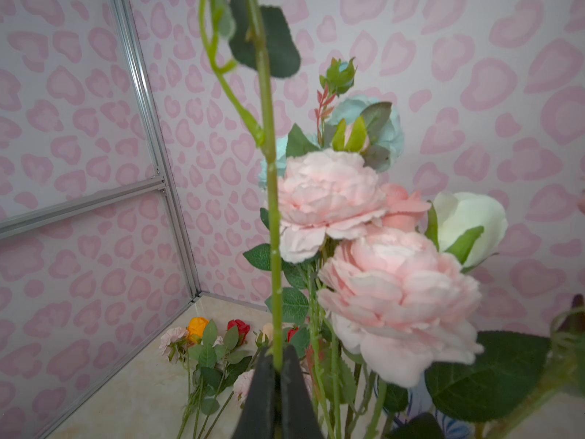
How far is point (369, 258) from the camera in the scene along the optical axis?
119 mm

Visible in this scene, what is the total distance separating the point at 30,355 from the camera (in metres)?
0.493

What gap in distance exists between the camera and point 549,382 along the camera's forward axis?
13.5 cm

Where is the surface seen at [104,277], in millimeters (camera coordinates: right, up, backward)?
(-509, -146, -622)

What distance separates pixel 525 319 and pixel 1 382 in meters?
1.057

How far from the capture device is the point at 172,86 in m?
0.658

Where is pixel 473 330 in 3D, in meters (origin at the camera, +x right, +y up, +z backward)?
(0.082, -0.048, -0.118)

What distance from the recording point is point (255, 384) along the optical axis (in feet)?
0.235

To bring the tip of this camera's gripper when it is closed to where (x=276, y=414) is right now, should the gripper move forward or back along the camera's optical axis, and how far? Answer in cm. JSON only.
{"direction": "back", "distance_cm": 2.2}

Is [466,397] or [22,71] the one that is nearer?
[466,397]

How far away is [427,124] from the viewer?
1.557 ft

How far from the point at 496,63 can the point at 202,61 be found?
59.7 centimetres

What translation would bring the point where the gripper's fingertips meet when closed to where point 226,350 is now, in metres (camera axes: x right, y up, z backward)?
(-0.150, -0.241, -0.479)

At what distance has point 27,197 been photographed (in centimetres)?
48.0

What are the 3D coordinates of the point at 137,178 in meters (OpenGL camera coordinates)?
(-0.461, 0.114, -0.695)

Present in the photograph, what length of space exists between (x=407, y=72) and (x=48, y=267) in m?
0.841

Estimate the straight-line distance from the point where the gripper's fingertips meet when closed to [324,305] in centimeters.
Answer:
4.7

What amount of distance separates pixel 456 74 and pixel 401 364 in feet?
1.611

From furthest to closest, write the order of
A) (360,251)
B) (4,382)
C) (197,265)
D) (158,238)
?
(197,265) > (158,238) > (4,382) > (360,251)

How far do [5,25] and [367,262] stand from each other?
30.61 inches

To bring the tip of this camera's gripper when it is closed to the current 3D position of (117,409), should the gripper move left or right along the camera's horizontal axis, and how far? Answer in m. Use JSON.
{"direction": "left", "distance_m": 0.372}

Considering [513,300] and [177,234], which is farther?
[177,234]

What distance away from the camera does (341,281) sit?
0.125 m

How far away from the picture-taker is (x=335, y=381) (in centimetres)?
17.5

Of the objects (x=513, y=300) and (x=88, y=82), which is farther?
(x=88, y=82)

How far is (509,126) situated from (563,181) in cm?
11.7

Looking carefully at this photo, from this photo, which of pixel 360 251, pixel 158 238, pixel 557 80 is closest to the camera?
pixel 360 251
